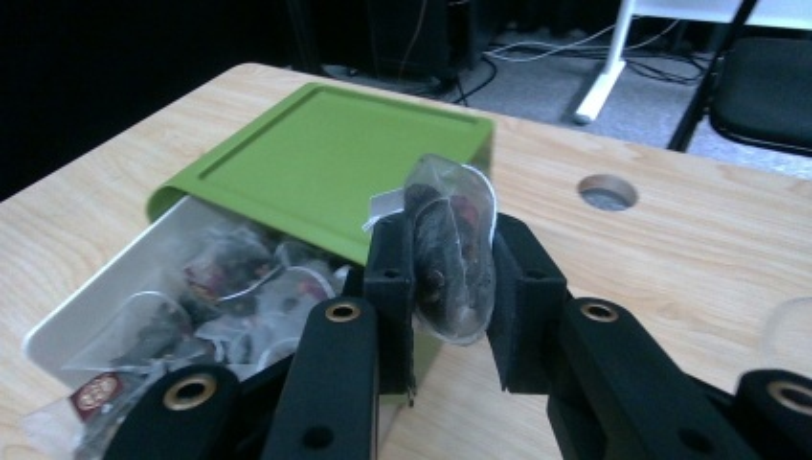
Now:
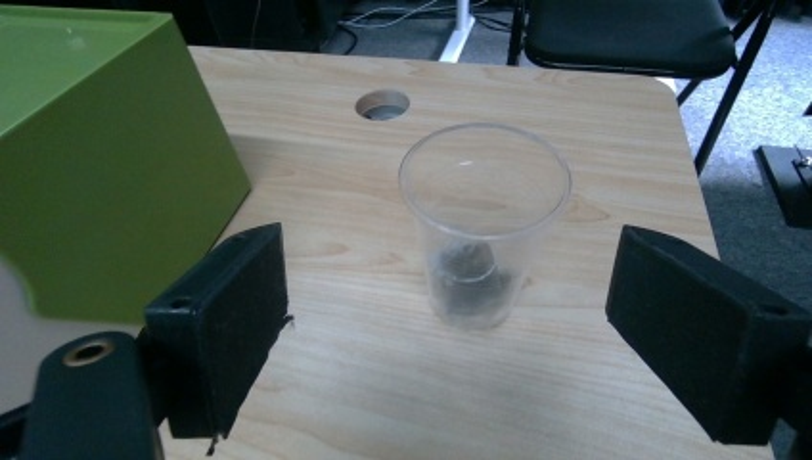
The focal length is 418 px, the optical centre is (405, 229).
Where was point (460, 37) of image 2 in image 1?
[608, 81]
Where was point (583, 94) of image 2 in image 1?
out of view
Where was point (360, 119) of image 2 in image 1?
[585, 206]
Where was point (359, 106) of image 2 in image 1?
[579, 188]
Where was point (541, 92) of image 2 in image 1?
[796, 207]
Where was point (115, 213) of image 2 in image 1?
hidden
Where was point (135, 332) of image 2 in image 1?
[398, 407]
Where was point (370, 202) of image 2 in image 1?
hidden
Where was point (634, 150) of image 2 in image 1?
out of view
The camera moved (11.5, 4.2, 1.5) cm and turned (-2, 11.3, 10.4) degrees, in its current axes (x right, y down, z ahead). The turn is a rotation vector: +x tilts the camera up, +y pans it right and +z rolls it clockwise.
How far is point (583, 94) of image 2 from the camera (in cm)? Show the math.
Match in image 1: out of view, so can't triangulate
Depth ≈ 36.7 cm
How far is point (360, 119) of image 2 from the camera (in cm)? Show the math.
Match in image 1: (585, 206)
Lens distortion: small
Corrected for the turn = (585, 206) rotated by (2, -11.3, -10.4) degrees = (487, 170)
Shift in x = 487 − 360 = 127 px
Pixels from centre = 487 − 405 = 82 px
Depth = (focal length × move right − pixels from centre × move ahead) / shift = (418 × 11.5 − 82 × 1.5) / 127 = (4807 − 123) / 127 = 4684 / 127 = 36.9 cm
